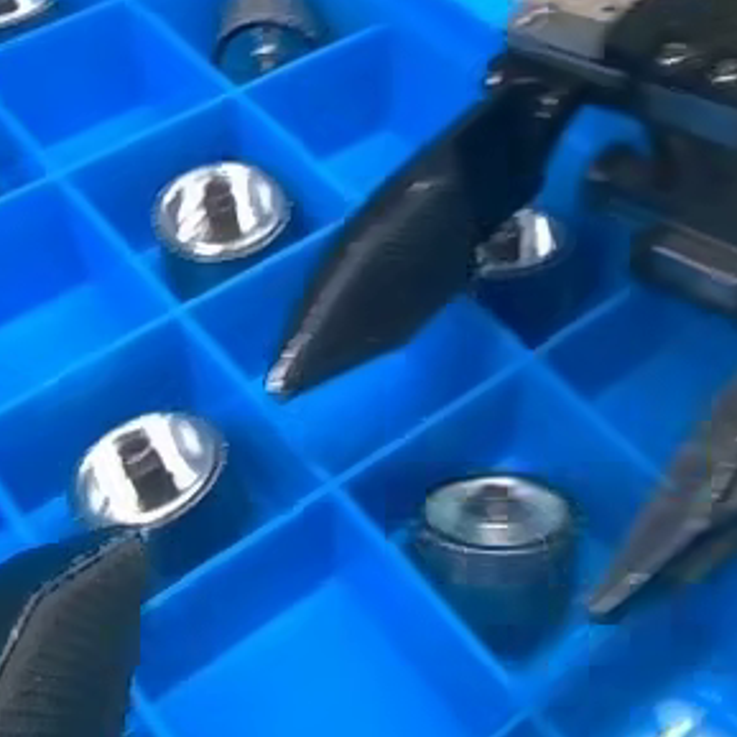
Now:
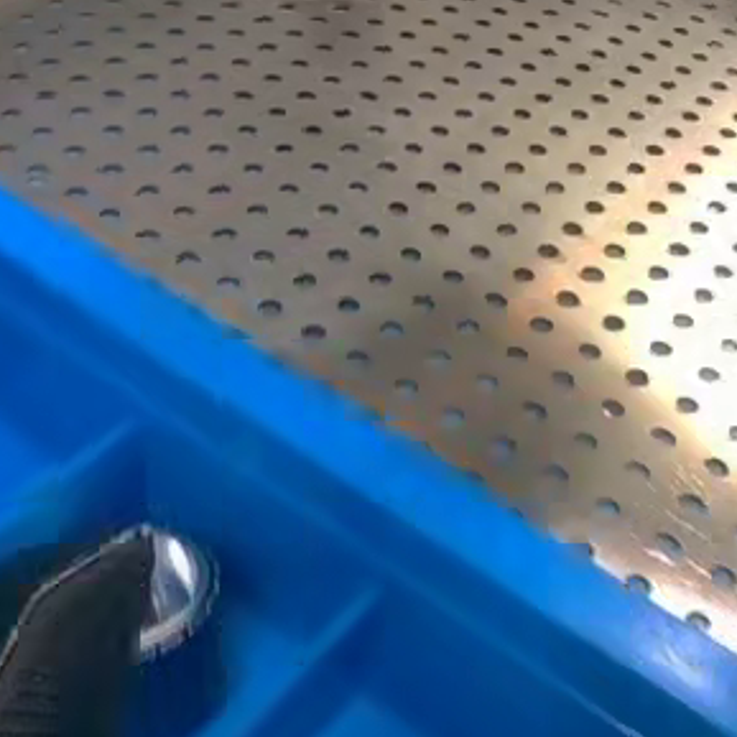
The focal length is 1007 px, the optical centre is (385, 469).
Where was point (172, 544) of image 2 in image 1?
[540, 216]
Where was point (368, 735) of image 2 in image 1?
[663, 372]
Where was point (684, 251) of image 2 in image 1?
out of view
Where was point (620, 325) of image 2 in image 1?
out of view
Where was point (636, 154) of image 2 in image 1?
out of view
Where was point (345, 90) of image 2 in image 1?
out of view
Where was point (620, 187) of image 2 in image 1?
out of view
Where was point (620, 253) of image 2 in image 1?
out of view
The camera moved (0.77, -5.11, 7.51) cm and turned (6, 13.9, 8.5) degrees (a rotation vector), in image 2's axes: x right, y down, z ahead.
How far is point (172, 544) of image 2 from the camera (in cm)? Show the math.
In image 1: (540, 216)
Lens distortion: small
With the camera's turn undone = (540, 216) rotated by (-6, -13.9, -8.5) degrees = (264, 325)
Shift in y = 325 - 544 = -219 px
Pixels from centre = 325 - 469 = -144 px
Depth = (focal length · move down - pixels from centre · move ahead) / shift = (1007 · (-5.11) - (-144) · 7.51) / (-219) = (-5145.77 - (-1081.44)) / (-219) = -4064.33 / (-219) = 18.6 cm
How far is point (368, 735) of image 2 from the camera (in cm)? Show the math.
In image 1: (663, 372)
Lens distortion: small
With the camera's turn undone = (663, 372) rotated by (-6, -13.9, -8.5) degrees = (403, 459)
Shift in y = 459 - 735 = -276 px
Pixels from centre = 459 - 469 = -10 px
Depth = (focal length · move down - pixels from centre · move ahead) / shift = (1007 · (-5.11) - (-10) · 7.51) / (-276) = (-5145.77 - (-75.1)) / (-276) = -5070.67 / (-276) = 18.4 cm
